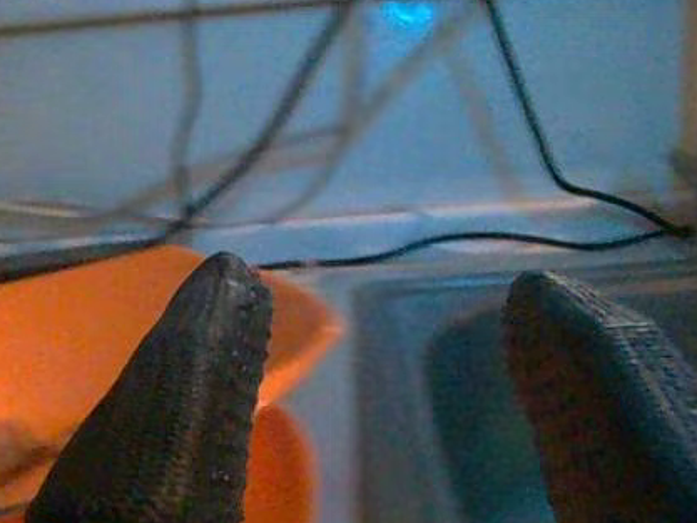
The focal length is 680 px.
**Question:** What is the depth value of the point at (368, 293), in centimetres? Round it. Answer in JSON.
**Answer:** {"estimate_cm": 45}

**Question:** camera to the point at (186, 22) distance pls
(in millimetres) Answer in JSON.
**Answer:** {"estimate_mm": 467}

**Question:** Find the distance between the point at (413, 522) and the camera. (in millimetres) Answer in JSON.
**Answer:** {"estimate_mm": 231}

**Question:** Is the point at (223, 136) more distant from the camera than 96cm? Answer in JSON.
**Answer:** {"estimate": false}

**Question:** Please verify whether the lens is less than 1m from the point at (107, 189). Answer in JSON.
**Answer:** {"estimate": true}

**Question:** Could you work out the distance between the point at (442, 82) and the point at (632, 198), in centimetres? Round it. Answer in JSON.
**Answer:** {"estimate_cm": 17}

